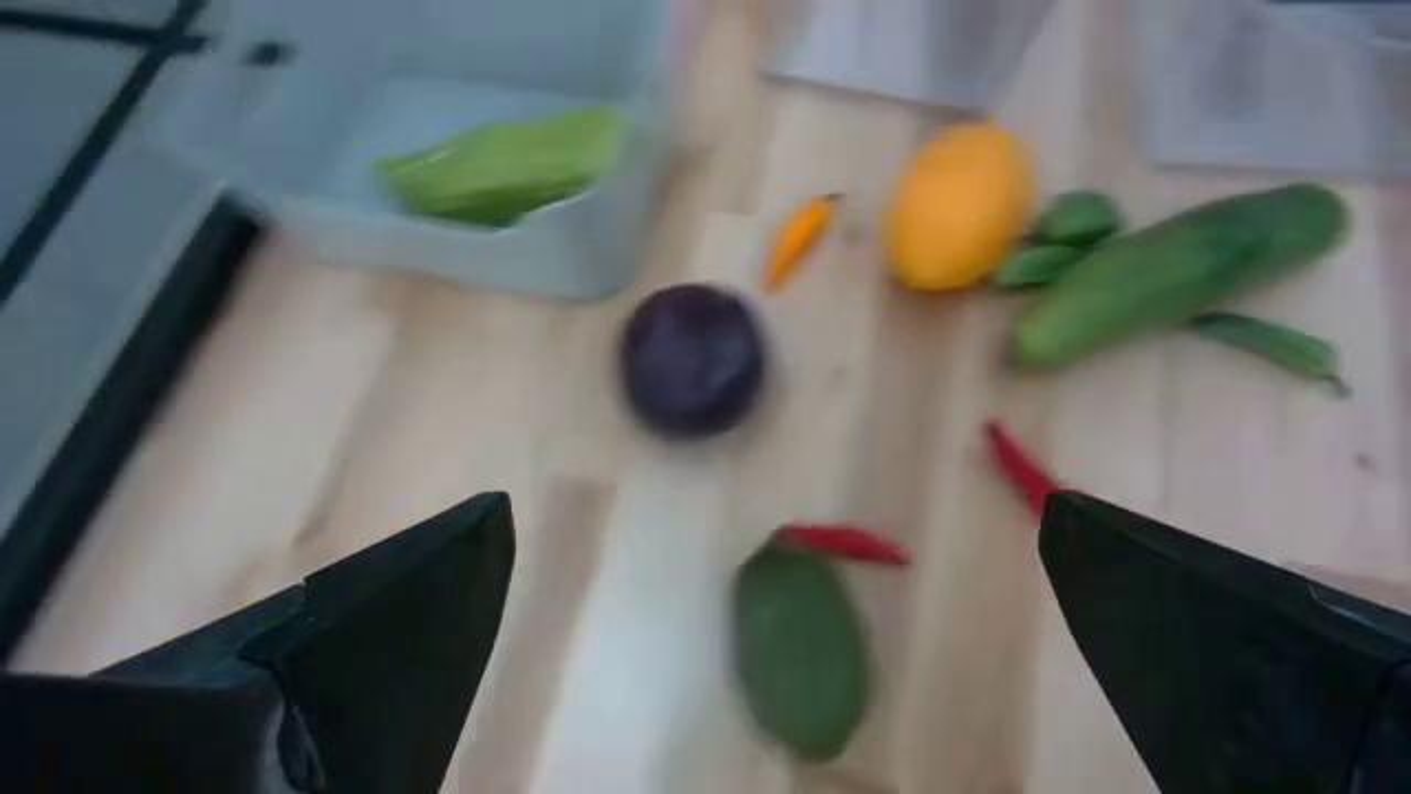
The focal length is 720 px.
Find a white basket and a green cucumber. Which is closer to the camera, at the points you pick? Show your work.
White basket: pixel (408, 69), depth: about 40.2 cm
Green cucumber: pixel (1162, 272), depth: about 29.1 cm
Depths: 29.1 < 40.2
Closer to the camera: green cucumber
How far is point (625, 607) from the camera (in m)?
0.29
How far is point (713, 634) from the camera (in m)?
0.28
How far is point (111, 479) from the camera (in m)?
0.32
